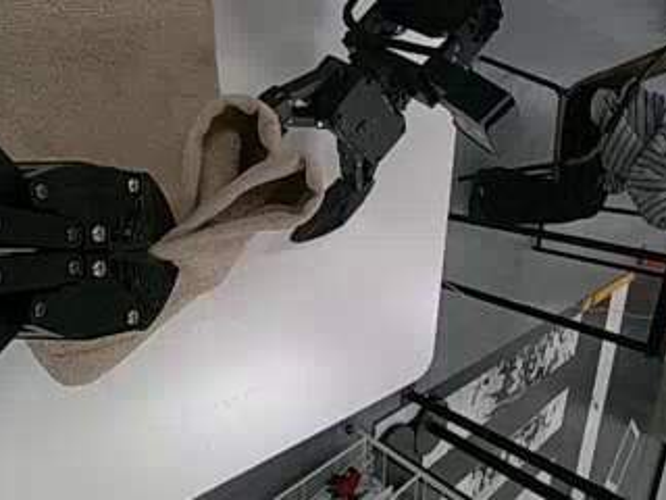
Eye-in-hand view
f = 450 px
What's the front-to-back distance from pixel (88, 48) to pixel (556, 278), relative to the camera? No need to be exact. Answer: about 10 ft
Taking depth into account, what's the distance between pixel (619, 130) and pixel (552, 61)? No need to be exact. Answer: about 4 ft
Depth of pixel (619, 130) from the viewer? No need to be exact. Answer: about 6 ft
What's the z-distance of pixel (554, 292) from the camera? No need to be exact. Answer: about 11 ft
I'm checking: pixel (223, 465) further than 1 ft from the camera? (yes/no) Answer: yes
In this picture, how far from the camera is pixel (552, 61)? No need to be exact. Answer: about 8 ft
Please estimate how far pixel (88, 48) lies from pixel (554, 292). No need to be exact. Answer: about 12 ft
